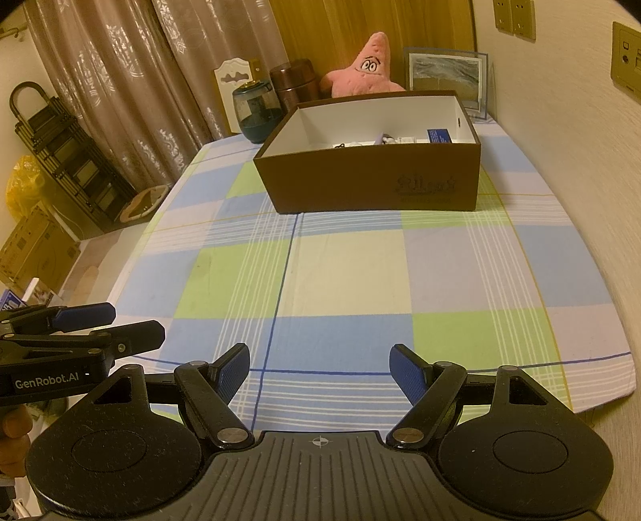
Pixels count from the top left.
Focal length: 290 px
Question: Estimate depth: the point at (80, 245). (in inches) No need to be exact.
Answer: 53 inches.

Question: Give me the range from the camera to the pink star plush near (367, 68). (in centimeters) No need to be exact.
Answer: 59 centimeters.

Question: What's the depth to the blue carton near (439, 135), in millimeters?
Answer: 460 millimeters.

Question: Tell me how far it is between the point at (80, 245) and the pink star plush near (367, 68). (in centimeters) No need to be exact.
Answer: 174 centimeters.

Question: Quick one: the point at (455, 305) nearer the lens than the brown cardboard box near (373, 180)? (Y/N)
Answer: Y.

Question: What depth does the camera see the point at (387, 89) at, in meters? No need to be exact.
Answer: 0.59 meters.

